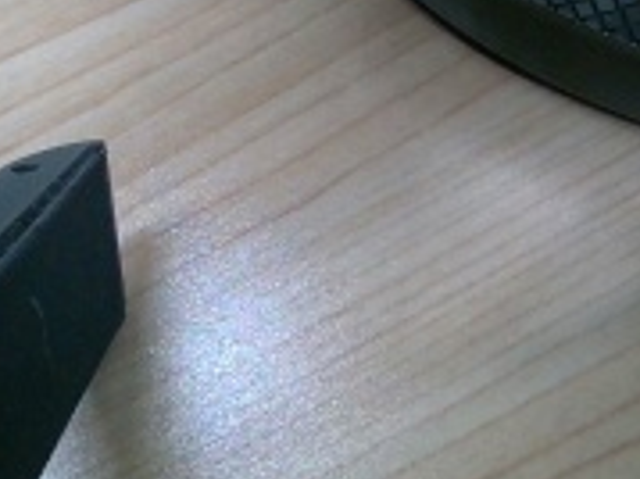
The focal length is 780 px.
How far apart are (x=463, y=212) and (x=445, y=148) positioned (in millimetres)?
11

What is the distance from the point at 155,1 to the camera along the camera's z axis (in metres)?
0.13

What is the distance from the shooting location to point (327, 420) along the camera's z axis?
101 millimetres

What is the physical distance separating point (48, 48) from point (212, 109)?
0.094 ft

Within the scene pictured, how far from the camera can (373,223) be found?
11.1cm

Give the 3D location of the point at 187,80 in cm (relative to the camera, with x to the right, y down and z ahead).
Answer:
(-2.0, -2.5, 12.1)

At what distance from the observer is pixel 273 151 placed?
116 millimetres

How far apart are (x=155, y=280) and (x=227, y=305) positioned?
0.035ft

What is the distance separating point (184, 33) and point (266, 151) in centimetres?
2.5

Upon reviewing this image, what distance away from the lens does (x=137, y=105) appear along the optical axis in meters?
0.12

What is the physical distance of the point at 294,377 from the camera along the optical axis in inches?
4.08

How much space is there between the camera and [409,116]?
0.383ft

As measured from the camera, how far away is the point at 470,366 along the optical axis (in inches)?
4.05

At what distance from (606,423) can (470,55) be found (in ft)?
0.19

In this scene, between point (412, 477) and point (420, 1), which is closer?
point (412, 477)

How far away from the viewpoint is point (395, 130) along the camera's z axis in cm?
11.6

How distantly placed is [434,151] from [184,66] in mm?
41

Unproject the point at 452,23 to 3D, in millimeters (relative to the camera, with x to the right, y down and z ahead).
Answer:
(21, -34, 119)

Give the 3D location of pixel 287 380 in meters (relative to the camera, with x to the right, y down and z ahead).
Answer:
(-0.004, 0.018, 0.103)
